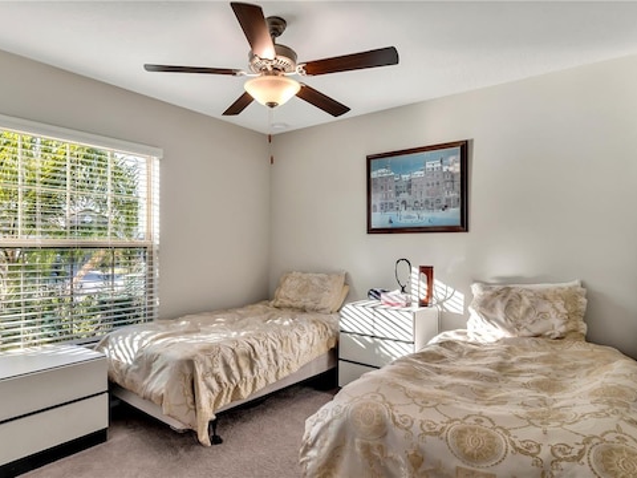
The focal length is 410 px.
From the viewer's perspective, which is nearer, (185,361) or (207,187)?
(185,361)

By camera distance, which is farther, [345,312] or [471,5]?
[345,312]

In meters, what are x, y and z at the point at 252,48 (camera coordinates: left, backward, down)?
(0.32, -1.99, -0.93)

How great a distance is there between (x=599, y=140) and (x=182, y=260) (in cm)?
331

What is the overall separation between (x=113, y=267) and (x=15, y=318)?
29.8 inches

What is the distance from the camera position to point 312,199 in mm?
4341

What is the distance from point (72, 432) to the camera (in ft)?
7.67

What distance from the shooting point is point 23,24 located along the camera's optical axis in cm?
221

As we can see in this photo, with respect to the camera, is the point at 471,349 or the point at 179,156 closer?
the point at 471,349

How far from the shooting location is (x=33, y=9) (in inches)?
81.7

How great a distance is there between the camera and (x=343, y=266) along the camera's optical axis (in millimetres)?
4135

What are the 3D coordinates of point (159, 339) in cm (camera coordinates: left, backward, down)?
(108, -272, 68)

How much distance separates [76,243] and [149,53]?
56.9 inches

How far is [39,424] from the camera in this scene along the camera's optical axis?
2.19 metres

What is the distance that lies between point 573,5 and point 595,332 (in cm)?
203

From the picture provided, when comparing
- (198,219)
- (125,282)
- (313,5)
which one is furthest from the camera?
(198,219)

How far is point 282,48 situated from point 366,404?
173 centimetres

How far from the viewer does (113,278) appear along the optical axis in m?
3.16

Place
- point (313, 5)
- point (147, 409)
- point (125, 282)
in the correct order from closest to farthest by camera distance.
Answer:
point (313, 5) → point (147, 409) → point (125, 282)

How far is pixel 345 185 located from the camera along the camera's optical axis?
13.5ft

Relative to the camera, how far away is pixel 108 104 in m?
3.10

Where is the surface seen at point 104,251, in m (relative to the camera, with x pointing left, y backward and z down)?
(1.68, -3.10, 0.10)

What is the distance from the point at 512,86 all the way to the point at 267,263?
2.86 m
